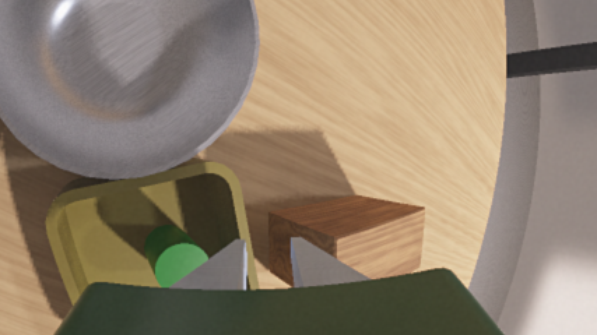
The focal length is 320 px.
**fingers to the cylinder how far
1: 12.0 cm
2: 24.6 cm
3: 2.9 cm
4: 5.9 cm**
4

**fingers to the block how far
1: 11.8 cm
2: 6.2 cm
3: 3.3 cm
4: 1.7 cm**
2

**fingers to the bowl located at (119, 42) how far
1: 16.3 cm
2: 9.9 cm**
1

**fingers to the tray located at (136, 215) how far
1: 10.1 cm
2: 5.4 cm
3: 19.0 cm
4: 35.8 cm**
1

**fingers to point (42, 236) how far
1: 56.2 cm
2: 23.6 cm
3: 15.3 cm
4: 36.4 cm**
3

